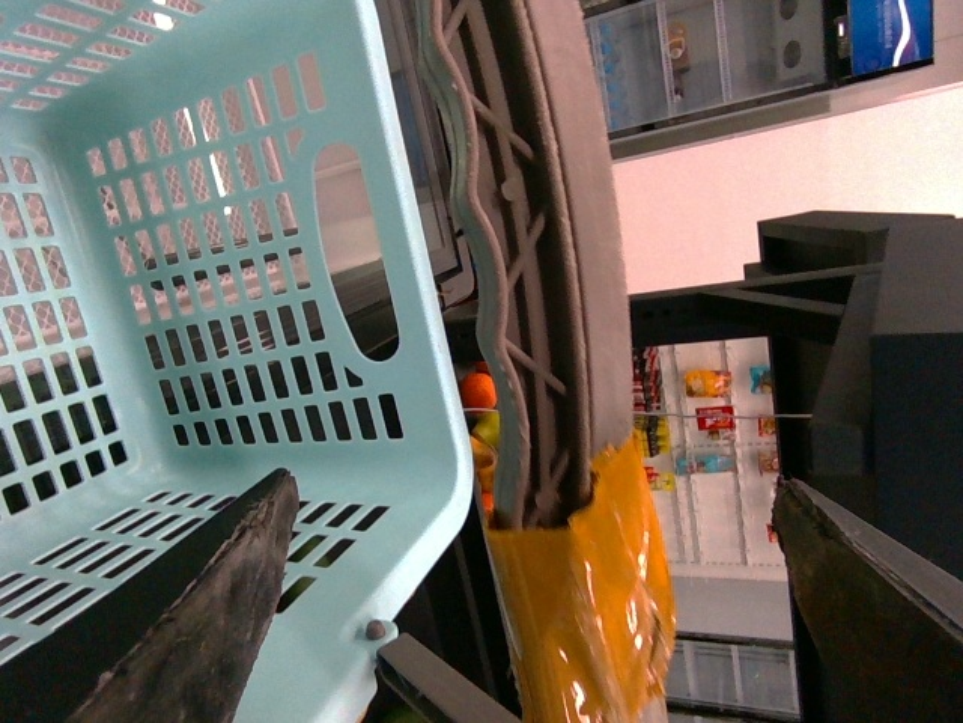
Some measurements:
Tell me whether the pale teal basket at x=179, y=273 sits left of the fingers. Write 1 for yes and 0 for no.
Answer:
1
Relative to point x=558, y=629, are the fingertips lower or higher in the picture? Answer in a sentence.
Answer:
In the picture, the fingertips appear higher than point x=558, y=629.
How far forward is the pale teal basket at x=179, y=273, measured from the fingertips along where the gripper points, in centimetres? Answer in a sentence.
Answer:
To be level with the pale teal basket at x=179, y=273, the gripper must still advance 22.9 centimetres.
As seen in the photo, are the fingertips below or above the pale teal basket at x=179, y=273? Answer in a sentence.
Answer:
In the photo, the fingertips are below the pale teal basket at x=179, y=273.
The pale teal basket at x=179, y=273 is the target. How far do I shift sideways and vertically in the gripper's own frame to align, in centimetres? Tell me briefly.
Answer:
Go 17.2 centimetres to the left and 4.8 centimetres down.
